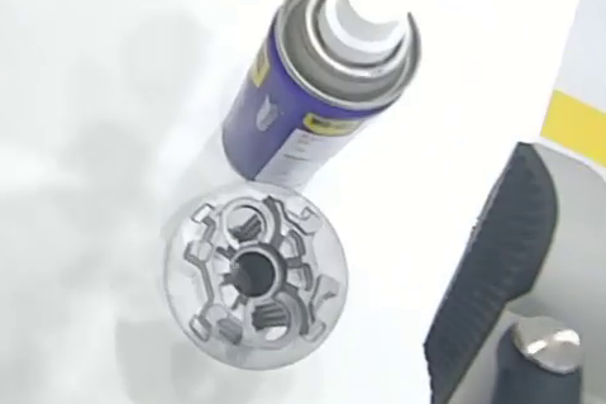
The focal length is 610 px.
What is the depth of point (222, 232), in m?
0.19
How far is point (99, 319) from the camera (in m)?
0.23
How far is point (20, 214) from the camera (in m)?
0.24
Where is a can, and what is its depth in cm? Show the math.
Pixel: (332, 63)
Edge pixels: (259, 49), (366, 122)
Apparent span = √((366 − 259)² + (122 − 49)²) = 130 px
True span ≈ 3.8 cm
Depth = focal length × true span / apparent span = 610 × 3.8 / 130 = 17.8 cm
